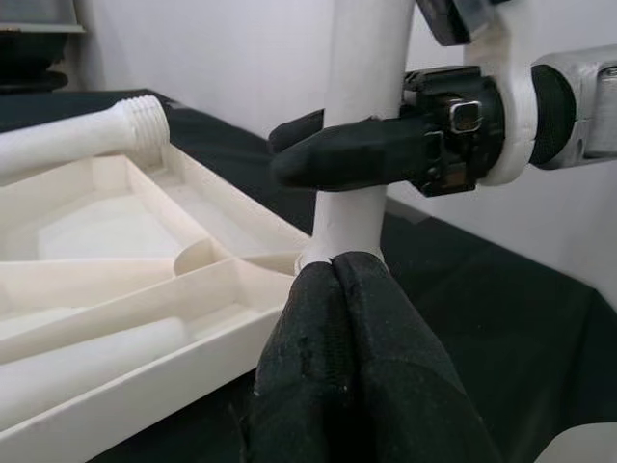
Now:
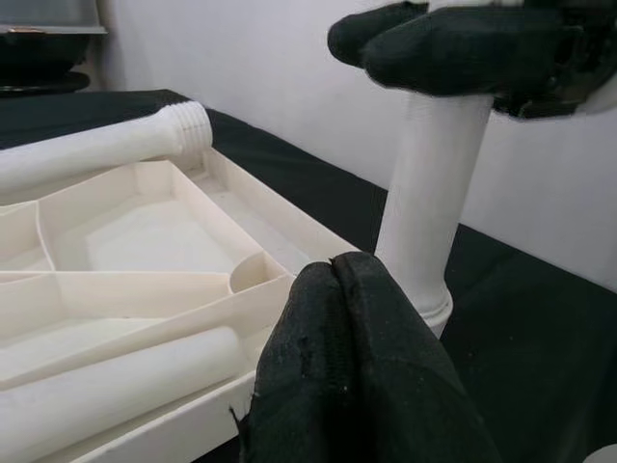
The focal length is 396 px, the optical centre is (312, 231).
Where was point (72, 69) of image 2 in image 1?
[49, 69]
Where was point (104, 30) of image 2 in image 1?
[82, 28]
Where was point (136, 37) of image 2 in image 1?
[114, 36]
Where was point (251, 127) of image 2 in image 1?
[223, 125]
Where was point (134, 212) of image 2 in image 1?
[90, 206]
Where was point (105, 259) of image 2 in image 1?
[54, 252]
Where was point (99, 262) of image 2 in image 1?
[48, 254]
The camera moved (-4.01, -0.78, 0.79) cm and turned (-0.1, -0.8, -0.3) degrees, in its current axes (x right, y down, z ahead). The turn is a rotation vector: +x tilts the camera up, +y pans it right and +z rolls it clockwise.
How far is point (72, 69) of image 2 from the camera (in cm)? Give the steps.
In image 1: (49, 69)
Lens distortion: small
With the camera's turn undone = (49, 69) rotated by (0.1, 0.8, 0.3) degrees = (58, 68)
Parallax in x = 58 - 72 = -14 px
Pixels from centre = 58 - 312 = -254 px
Depth = (focal length × move right - pixels from centre × move ahead) / parallax = (396 × (-4.01) - (-254) × 0.79) / (-14) = (-1587.96 - (-200.66)) / (-14) = -1387.3 / (-14) = 99.1 cm
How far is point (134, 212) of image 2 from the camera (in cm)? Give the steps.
In image 1: (90, 206)
Lens distortion: small
With the camera's turn undone = (90, 206) rotated by (0.1, 0.8, 0.3) degrees = (97, 204)
Parallax in x = 97 - 134 = -37 px
Pixels from centre = 97 - 312 = -215 px
Depth = (focal length × move right - pixels from centre × move ahead) / parallax = (396 × (-4.01) - (-215) × 0.79) / (-37) = (-1587.96 - (-169.85)) / (-37) = -1418.11 / (-37) = 38.3 cm
